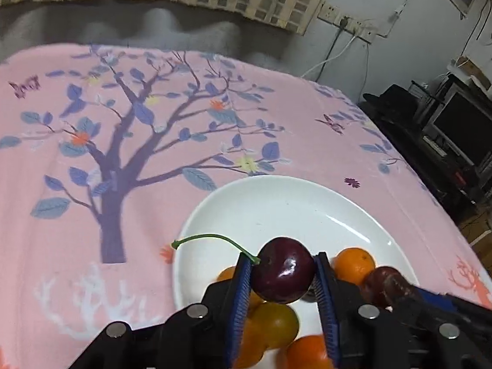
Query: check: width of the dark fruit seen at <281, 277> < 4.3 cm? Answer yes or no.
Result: yes
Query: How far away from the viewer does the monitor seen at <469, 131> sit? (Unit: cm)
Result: 121 cm
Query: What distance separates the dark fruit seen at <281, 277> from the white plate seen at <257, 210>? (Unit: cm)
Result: 18 cm
